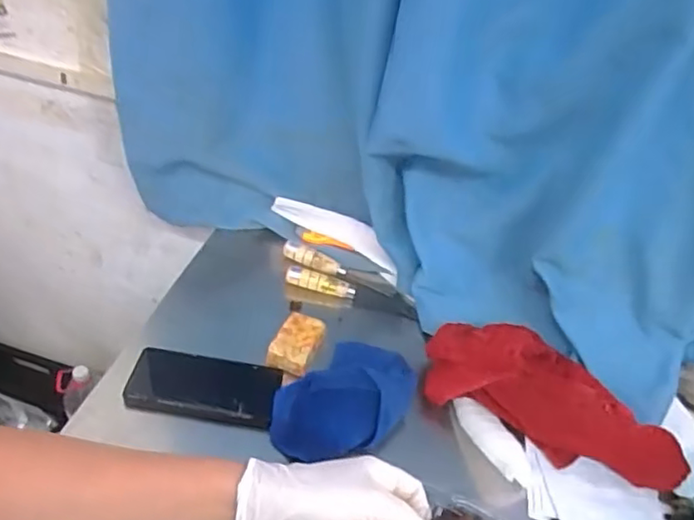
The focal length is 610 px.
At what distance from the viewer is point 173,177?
88.8cm

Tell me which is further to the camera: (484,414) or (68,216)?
(68,216)

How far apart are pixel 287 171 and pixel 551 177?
35.3cm

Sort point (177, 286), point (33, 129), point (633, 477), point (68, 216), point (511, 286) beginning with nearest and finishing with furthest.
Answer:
point (633, 477)
point (511, 286)
point (177, 286)
point (33, 129)
point (68, 216)

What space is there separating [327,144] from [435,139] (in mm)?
158

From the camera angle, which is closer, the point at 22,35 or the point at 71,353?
the point at 22,35

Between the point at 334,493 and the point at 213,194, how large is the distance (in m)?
0.591

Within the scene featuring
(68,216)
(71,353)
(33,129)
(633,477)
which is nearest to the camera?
(633,477)

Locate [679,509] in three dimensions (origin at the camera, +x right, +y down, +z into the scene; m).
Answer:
(0.336, 0.253, 0.633)

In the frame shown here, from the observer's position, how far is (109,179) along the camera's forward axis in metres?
1.050

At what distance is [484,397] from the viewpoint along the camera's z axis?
0.692m

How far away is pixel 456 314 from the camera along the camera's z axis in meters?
0.816

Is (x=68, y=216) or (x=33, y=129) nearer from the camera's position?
(x=33, y=129)

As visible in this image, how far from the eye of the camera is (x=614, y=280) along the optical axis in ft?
2.358

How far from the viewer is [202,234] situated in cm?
107.4

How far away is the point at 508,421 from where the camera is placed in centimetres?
68.4

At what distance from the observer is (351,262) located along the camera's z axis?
893 millimetres

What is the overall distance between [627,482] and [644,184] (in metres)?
0.317

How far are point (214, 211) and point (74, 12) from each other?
0.371 metres

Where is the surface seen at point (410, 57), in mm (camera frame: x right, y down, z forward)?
(68, -218, 659)

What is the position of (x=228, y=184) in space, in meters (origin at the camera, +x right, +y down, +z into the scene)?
(-0.173, -0.110, 0.881)

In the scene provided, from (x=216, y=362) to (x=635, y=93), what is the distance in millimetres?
526

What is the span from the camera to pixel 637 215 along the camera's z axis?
682 mm
